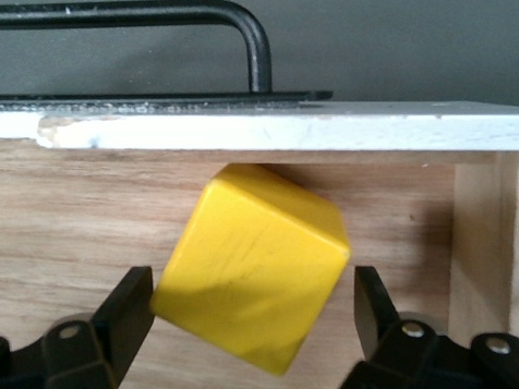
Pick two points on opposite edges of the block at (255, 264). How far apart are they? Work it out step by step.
Actual span: about 4.9 cm
Edges: (184, 229), (326, 300)
Span in the image = sqrt((326 - 184)^2 + (300 - 229)^2) = 159 px
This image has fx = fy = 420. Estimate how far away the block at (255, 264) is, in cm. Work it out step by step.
Distance = focal length * actual span / span in the image = 420 * 4.9 / 159 = 12.9 cm
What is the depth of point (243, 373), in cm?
18.8
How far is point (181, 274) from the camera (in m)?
0.132
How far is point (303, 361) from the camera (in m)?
0.186
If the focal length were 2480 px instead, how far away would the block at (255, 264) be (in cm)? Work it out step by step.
Distance = focal length * actual span / span in the image = 2480 * 4.9 / 159 = 76.4 cm
